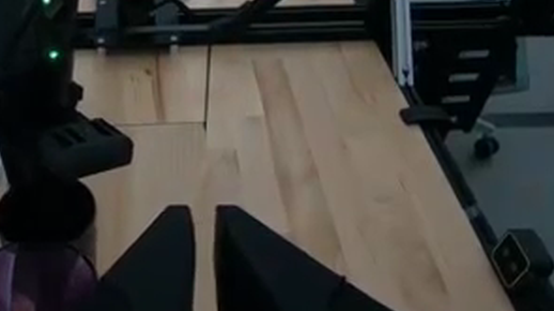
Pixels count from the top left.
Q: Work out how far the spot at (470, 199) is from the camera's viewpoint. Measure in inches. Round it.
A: 30 in
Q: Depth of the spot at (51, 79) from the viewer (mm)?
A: 381 mm
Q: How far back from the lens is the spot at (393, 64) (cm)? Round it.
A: 91 cm
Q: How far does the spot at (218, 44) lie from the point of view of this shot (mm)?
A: 912 mm
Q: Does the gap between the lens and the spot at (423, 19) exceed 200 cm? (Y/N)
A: N
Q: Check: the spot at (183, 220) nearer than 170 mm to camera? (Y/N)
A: Y
